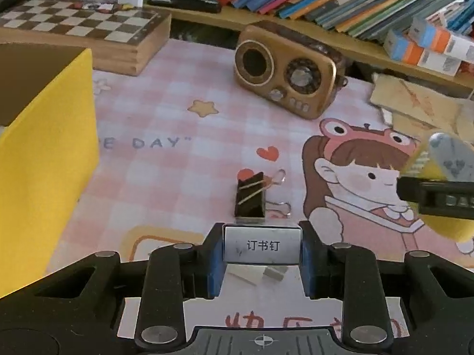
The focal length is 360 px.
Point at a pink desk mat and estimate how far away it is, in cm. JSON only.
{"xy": [169, 159], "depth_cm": 34.0}
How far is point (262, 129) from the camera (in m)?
0.410
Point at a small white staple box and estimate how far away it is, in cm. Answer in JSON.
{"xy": [263, 245], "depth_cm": 11.7}
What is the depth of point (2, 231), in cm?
15.6
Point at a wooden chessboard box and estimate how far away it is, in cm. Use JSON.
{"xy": [78, 30], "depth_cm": 42.0}
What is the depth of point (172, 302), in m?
0.070
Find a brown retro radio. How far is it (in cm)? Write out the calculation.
Location: (288, 78)
Endpoints: (237, 43), (336, 92)
Apparent size = sqrt((336 - 237)^2 + (92 - 43)^2) = 110 px
Real size: about 13.6 cm
Depth = focal length * real size / apparent size = 360 * 13.6 / 110 = 44.5 cm
